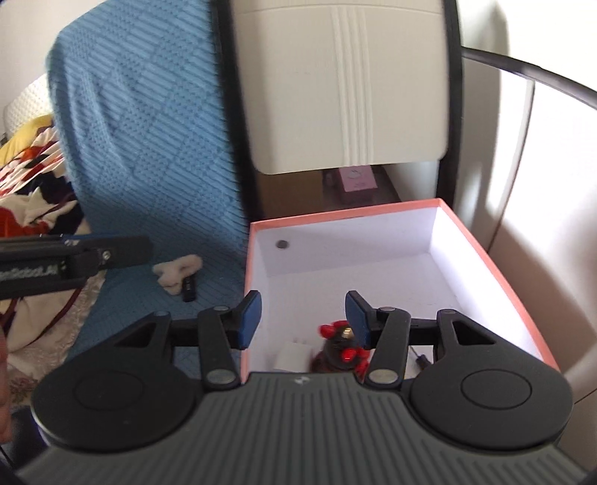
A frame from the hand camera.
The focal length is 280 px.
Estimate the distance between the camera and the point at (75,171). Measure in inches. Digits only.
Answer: 14.4
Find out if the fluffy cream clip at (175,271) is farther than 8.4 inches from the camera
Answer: yes
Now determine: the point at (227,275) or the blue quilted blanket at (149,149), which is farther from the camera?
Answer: point at (227,275)
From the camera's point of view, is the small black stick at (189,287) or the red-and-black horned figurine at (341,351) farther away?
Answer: small black stick
